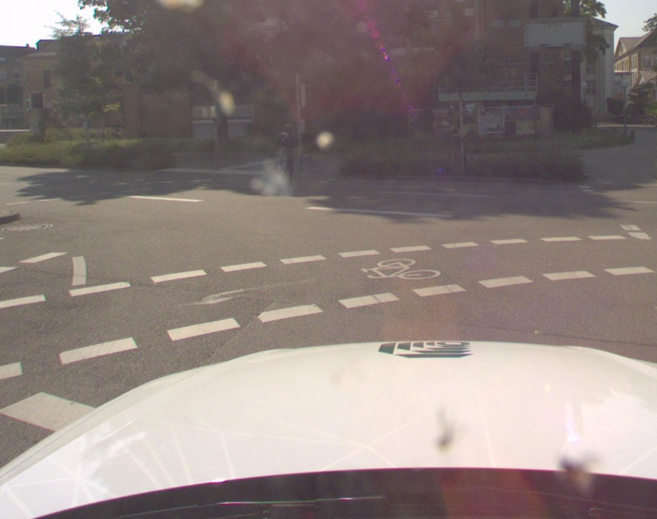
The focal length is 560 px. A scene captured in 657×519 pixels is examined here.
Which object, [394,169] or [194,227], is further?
[394,169]

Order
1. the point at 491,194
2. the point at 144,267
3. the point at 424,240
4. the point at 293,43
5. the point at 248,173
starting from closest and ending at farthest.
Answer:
the point at 144,267 < the point at 424,240 < the point at 491,194 < the point at 248,173 < the point at 293,43

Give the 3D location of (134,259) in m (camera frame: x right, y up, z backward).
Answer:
(-2.27, 0.06, -7.35)

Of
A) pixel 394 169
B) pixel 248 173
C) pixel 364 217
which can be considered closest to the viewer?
pixel 364 217

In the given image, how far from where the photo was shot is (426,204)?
1135cm

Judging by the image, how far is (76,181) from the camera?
2020cm

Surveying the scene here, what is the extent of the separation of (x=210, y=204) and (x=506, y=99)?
17929 mm

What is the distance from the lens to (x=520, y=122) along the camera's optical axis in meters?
24.3

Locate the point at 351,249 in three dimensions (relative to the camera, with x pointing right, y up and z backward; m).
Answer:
(0.34, 0.13, -7.37)

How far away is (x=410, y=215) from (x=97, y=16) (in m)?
30.4

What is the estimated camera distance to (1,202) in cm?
1411

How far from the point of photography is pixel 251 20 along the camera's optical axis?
2726 cm

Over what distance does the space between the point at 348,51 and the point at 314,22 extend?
24.4ft

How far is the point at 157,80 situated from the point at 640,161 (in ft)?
86.0

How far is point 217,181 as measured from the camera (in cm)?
1827

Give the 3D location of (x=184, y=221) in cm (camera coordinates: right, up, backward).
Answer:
(-237, 69, -1009)

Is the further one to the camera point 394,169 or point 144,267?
point 394,169

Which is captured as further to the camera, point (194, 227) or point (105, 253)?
point (194, 227)

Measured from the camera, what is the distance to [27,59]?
78579 mm

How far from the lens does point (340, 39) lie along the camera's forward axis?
28.4m

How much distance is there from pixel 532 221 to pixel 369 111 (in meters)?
28.2

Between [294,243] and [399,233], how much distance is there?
5.13 ft

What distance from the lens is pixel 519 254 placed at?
21.6 feet
